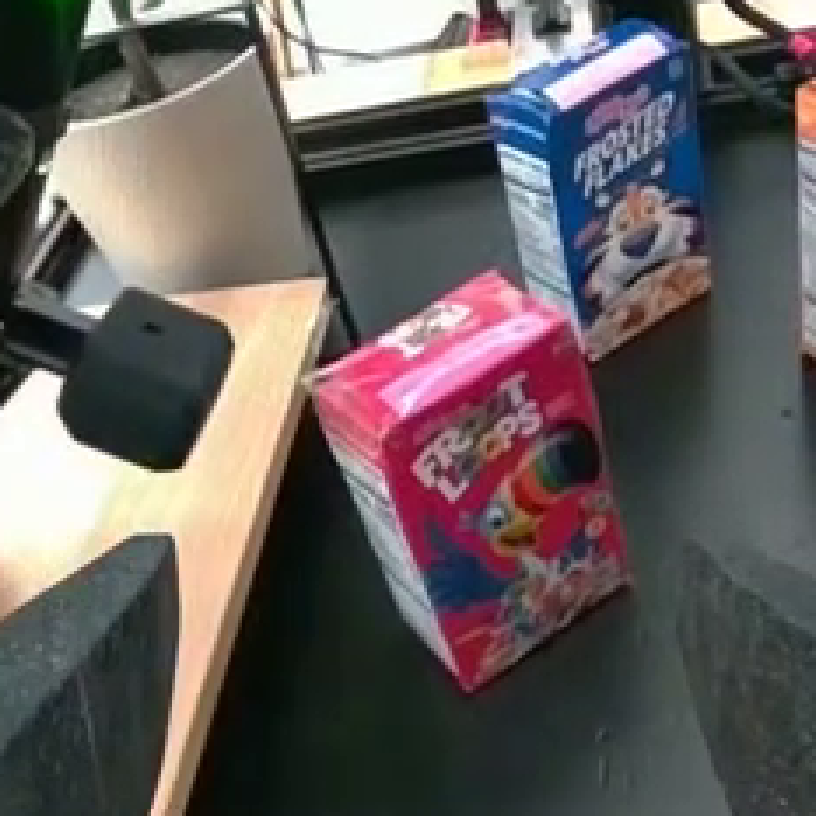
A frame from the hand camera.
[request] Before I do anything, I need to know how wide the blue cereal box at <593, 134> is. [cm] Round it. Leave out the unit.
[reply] 8
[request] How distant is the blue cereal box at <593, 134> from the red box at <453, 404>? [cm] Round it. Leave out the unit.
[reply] 17
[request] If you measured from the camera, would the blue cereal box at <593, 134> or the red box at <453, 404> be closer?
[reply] red box
